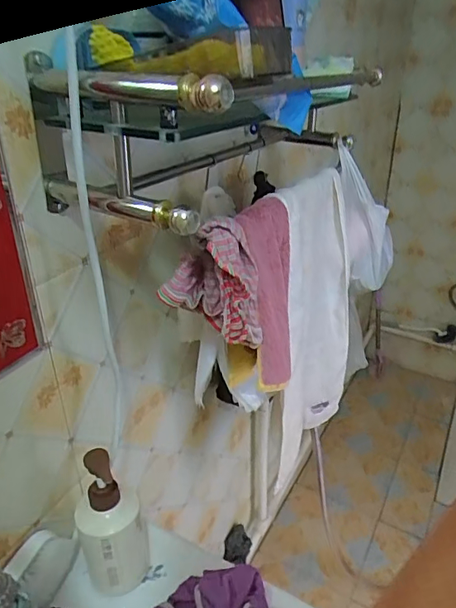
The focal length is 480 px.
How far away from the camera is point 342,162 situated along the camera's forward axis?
823mm

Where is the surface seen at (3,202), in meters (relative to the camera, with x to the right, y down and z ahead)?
(-0.208, -0.094, 0.444)

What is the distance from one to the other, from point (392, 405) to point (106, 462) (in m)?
1.774

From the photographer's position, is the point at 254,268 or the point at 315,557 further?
the point at 315,557

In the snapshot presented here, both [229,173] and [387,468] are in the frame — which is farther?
[387,468]

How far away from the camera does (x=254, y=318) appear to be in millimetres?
541

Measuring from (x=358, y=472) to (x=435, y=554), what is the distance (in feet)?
4.847

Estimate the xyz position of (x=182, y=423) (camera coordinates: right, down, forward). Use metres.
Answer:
(-0.082, 0.217, 0.870)

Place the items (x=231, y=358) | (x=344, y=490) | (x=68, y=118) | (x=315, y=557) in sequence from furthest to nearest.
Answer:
(x=344, y=490) → (x=315, y=557) → (x=231, y=358) → (x=68, y=118)

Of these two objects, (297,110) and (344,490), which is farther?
(344,490)

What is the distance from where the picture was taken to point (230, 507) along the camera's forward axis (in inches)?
48.31

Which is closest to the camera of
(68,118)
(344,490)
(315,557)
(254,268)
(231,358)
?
(68,118)

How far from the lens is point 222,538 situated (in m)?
1.207

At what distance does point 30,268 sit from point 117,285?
15.0 centimetres

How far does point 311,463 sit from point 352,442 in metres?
0.286

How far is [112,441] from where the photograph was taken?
2.297 feet

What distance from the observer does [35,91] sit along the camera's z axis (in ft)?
1.473

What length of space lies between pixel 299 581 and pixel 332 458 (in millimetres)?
465

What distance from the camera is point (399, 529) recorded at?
61.73 inches

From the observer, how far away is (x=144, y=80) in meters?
0.386

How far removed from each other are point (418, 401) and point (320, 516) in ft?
2.635

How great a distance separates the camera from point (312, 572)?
4.726ft

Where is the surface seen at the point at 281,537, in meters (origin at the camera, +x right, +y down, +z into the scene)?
(0.170, 0.744, 1.524)
